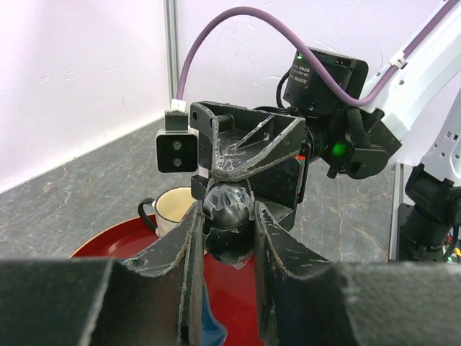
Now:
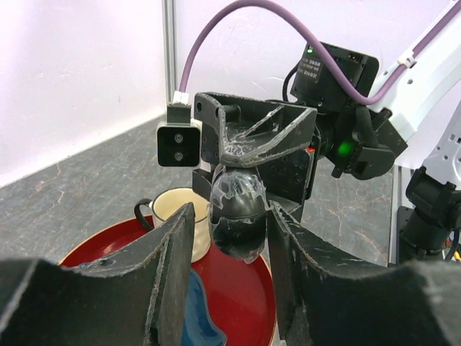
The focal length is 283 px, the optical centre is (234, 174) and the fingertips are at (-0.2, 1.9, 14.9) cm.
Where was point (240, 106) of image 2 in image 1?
[234, 115]
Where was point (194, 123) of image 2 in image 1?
[192, 130]
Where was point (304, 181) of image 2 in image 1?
[295, 187]
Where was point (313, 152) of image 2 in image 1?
[304, 159]
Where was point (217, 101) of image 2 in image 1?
[211, 111]
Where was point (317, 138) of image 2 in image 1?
[307, 144]
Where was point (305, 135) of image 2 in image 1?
[294, 145]
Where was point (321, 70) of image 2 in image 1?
[311, 75]
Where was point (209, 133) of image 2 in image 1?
[205, 140]
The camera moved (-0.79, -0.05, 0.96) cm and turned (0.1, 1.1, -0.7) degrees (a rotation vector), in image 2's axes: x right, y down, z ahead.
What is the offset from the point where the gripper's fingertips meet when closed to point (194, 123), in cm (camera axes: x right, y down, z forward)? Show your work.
In image 1: (192, 130)
Lens distortion: small
With the camera's turn undone = (192, 130) rotated by (-0.1, -1.1, 0.7) degrees = (187, 130)
Shift in x = 187 − 194 = -7 px, too small to triangulate
Depth ≈ 27.3 cm
Right of the camera = (x − centre x) × depth / focal length = (194 − 234) × 27.3 / 283 = -3.9 cm
Down from the camera = (y − centre y) × depth / focal length = (123 − 174) × 27.3 / 283 = -4.9 cm
Offset = (right, down, depth) − fingertips = (-3.9, -4.9, 27.3) − (-0.2, 1.9, 14.9) = (-3.7, -6.8, 12.4) cm
If I closed now, would that point be between the fingertips? no
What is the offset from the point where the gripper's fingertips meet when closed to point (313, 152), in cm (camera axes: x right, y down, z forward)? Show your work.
In image 1: (304, 159)
Lens distortion: too large to triangulate
Depth ≈ 20.2 cm
Right of the camera = (x − centre x) × depth / focal length = (313 − 234) × 20.2 / 283 = 5.6 cm
Down from the camera = (y − centre y) × depth / focal length = (152 − 174) × 20.2 / 283 = -1.6 cm
Offset = (right, down, depth) − fingertips = (5.6, -1.6, 20.2) − (-0.2, 1.9, 14.9) = (5.8, -3.5, 5.3) cm
If I closed now, would that point be between the fingertips? no
